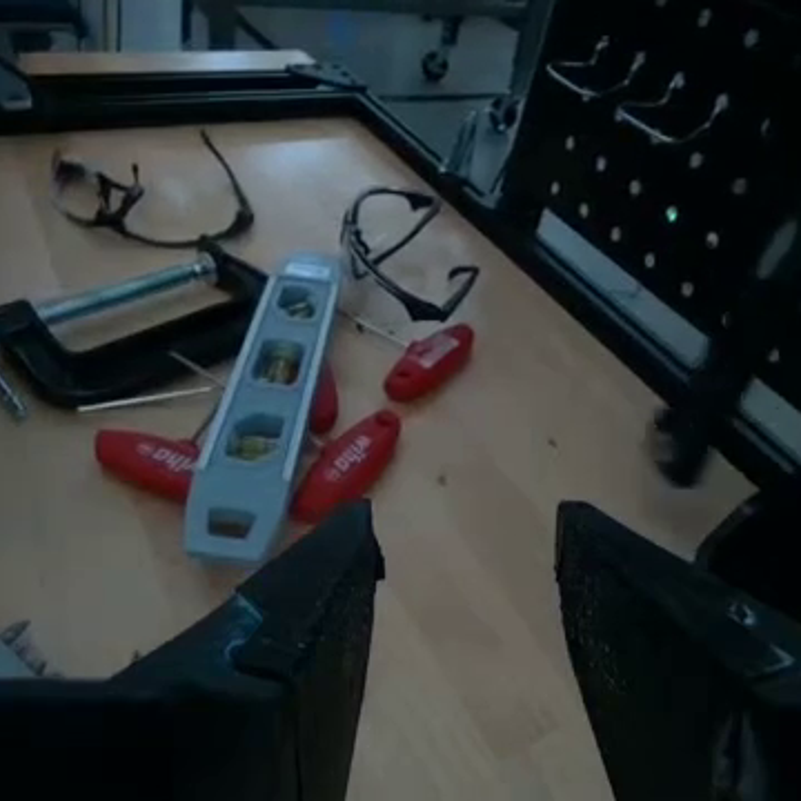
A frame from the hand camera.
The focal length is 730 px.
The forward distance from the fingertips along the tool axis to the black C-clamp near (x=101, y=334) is twenty-nine centimetres.
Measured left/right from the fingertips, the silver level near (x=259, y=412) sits seven centimetres left.
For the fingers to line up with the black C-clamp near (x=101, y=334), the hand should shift seventeen centimetres left.
